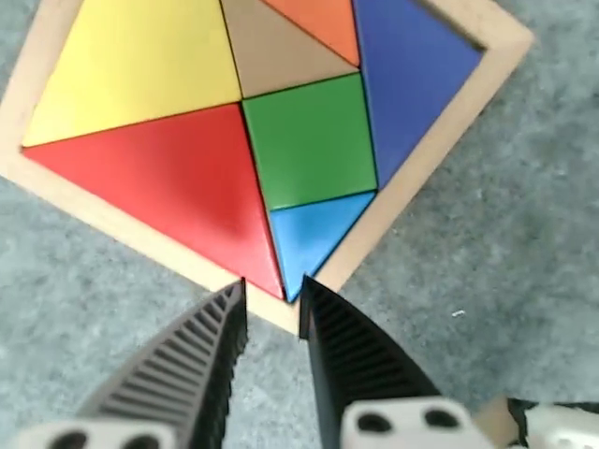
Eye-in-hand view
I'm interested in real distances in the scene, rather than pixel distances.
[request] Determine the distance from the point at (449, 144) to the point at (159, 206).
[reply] 9.7 centimetres
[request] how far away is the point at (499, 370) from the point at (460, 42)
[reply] 12.5 centimetres
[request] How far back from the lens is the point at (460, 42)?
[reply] 12.3 centimetres
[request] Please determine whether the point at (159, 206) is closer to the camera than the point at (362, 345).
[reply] nope
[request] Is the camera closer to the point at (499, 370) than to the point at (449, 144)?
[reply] nope
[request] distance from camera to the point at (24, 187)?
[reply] 13.9 centimetres
